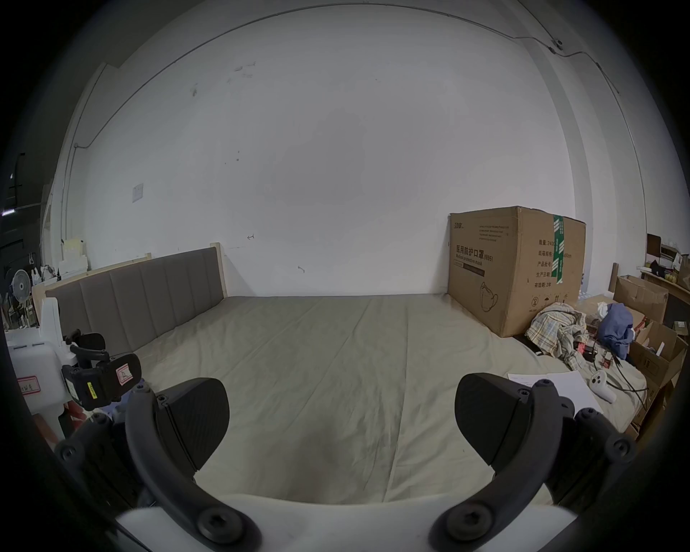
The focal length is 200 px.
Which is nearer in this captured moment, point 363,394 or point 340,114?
point 363,394

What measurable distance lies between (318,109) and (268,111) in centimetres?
35.4

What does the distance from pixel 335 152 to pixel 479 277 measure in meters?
1.040

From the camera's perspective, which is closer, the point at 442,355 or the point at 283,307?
the point at 442,355

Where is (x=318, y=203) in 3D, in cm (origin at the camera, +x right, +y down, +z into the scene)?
(-15.6, -43.3, 115.8)

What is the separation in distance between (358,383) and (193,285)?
1044mm

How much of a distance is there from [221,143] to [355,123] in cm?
96.1

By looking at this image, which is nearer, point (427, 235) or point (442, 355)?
point (442, 355)

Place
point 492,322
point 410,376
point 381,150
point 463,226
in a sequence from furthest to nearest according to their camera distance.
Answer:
point 381,150 → point 463,226 → point 492,322 → point 410,376

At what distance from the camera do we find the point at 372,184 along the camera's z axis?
1107mm

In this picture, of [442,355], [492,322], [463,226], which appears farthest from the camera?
[463,226]

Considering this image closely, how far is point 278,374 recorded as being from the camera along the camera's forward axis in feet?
1.738

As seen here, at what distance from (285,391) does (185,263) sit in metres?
0.927

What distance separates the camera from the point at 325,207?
3.808ft

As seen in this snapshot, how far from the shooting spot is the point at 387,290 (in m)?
1.242

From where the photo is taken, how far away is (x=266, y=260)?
125.8cm

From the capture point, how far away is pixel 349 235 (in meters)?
1.188

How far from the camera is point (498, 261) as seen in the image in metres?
0.665

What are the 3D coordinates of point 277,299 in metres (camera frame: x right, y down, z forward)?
(-0.410, 0.140, 1.199)

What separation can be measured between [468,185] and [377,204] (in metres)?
0.599

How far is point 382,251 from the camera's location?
119.4 cm

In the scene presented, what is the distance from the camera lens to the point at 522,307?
0.589 m

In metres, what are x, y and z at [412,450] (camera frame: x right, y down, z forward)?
(0.126, 0.329, 0.281)
